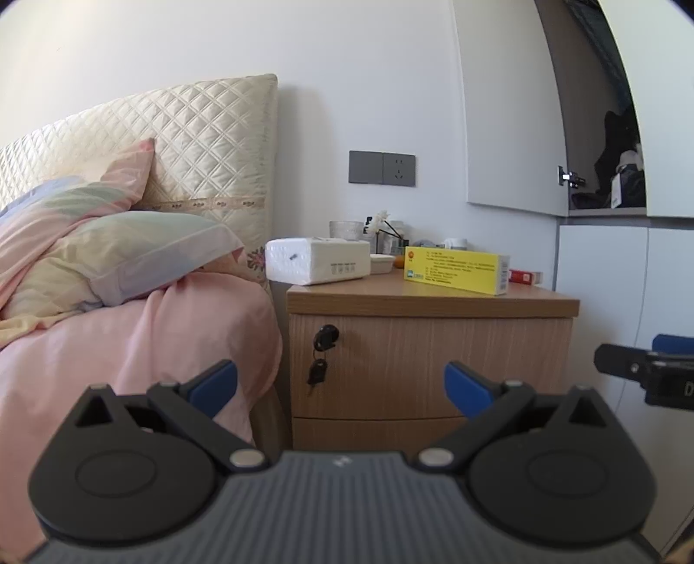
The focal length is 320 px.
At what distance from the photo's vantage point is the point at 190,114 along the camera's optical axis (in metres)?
0.613

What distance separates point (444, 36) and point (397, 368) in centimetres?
94.0

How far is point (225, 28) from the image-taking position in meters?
0.676

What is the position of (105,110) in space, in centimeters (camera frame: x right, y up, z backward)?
(-67.9, 50.5, -61.1)

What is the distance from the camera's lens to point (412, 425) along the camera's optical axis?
39.6 centimetres

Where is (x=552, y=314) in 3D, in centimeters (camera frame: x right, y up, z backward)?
(28.2, -3.5, -36.8)

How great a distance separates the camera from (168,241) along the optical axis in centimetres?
38.6

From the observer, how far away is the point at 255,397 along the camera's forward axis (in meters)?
0.457

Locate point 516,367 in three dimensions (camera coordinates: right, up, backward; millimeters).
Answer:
(237, -108, -386)

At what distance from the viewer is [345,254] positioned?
44.6 cm

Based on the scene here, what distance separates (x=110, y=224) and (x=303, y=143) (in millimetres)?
559

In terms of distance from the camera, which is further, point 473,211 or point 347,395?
point 473,211

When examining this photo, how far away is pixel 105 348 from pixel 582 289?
3.212 ft

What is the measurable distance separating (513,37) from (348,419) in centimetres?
114.0

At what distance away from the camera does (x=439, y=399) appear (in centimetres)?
39.2

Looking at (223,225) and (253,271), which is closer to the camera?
(223,225)

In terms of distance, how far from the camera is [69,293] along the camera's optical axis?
0.253m

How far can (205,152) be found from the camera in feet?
2.043

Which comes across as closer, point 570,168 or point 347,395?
point 347,395

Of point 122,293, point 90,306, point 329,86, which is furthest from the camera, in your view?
point 329,86

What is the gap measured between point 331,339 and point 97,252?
0.991 ft

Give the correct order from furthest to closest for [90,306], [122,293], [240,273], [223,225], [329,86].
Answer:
[329,86]
[240,273]
[223,225]
[122,293]
[90,306]

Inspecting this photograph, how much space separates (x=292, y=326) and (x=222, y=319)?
99 millimetres
